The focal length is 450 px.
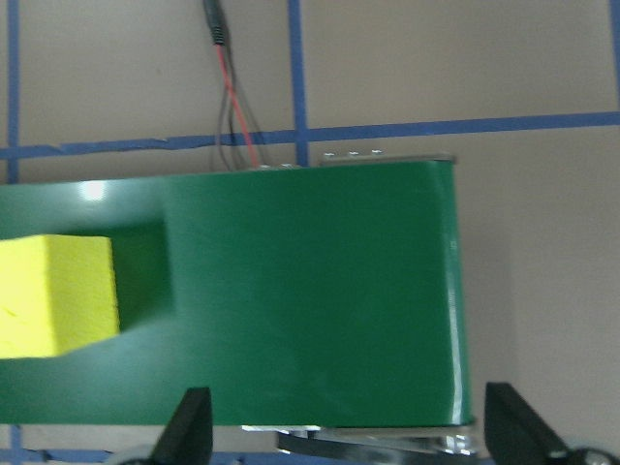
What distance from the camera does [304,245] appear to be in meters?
0.27

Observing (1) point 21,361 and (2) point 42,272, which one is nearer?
(2) point 42,272

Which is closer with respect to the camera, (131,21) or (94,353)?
(94,353)

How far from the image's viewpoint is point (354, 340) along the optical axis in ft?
0.84

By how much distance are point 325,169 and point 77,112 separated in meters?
0.23

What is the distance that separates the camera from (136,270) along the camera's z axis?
0.28 meters

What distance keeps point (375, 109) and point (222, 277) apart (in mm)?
173

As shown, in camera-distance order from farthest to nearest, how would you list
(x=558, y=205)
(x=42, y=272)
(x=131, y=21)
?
(x=131, y=21) → (x=558, y=205) → (x=42, y=272)

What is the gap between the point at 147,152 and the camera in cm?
35.5

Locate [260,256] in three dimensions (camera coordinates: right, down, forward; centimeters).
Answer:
(-3.2, 1.5, 26.8)

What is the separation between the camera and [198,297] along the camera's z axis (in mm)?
270

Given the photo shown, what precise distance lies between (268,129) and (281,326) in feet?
0.53

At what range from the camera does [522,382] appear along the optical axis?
318 millimetres

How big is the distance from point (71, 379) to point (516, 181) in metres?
0.33

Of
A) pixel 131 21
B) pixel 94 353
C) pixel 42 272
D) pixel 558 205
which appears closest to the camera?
pixel 42 272

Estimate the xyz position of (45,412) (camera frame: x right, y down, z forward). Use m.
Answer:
(-0.165, 0.111, 0.273)

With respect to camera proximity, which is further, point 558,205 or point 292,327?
point 558,205

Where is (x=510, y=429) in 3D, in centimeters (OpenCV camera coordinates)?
(5.6, 5.6, 12.7)

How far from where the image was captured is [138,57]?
361 mm

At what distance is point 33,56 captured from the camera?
1.212 ft

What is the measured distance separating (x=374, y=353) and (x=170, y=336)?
0.12 meters

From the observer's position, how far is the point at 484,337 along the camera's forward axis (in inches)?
12.71

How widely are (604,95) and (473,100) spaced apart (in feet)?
0.31
